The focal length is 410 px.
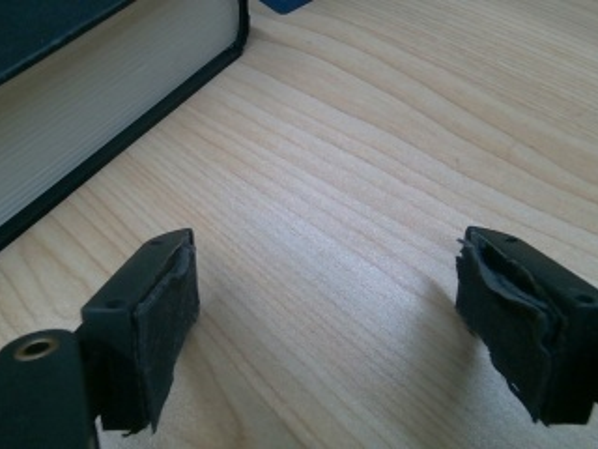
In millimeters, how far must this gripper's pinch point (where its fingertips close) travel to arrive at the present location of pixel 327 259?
3

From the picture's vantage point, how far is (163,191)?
0.123m

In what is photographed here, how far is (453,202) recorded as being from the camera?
12.4 centimetres

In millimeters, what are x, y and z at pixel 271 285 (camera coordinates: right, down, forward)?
(-7, 16, 109)

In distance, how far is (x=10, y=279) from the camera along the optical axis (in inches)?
4.21

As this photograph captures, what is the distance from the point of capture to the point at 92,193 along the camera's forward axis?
0.400 ft

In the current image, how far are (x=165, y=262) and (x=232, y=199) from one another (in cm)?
5.1

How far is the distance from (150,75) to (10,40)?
0.129 ft

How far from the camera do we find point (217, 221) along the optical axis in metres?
0.118

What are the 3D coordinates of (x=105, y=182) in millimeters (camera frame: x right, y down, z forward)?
(-60, -13, 124)

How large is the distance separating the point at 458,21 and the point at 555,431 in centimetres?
15.6

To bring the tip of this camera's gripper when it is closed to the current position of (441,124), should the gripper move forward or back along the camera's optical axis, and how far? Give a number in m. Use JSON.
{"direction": "forward", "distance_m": 0.028}

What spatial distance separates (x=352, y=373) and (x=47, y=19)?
117 mm

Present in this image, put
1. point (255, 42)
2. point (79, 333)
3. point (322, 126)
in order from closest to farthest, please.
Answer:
1. point (79, 333)
2. point (322, 126)
3. point (255, 42)

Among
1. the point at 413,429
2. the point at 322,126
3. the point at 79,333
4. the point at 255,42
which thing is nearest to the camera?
the point at 79,333

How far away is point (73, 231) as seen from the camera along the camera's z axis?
0.378ft

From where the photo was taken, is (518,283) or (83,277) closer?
(518,283)

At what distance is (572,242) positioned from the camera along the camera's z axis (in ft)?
0.387

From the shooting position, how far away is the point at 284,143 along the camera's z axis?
0.134 m

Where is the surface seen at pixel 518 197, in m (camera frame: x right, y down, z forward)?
(0.067, -0.008, 0.125)

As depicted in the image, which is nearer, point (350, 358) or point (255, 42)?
point (350, 358)

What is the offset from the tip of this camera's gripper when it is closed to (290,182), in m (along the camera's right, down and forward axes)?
(-0.010, -0.019, 0.014)

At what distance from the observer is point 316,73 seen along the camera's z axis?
0.151 m

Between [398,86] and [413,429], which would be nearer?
[413,429]

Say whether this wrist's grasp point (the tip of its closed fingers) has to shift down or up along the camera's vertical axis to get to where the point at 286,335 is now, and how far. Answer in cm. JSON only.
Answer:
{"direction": "down", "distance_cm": 2.1}

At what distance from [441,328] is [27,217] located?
11.8cm

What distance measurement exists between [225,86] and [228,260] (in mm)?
69
